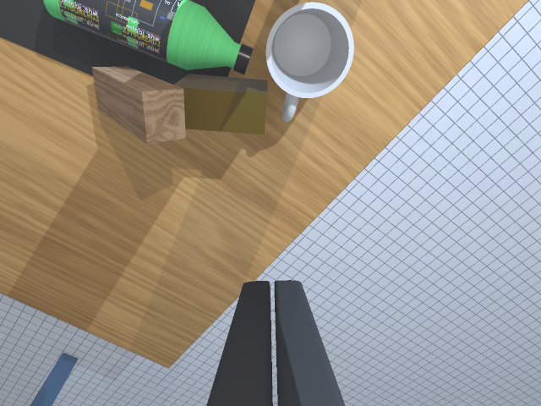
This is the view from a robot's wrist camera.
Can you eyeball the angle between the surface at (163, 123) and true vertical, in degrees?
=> 49
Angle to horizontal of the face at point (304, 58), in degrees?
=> 0
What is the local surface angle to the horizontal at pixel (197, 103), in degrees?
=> 0
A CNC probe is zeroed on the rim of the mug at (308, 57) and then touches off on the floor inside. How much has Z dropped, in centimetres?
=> 8.4
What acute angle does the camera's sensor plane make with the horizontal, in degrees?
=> 29
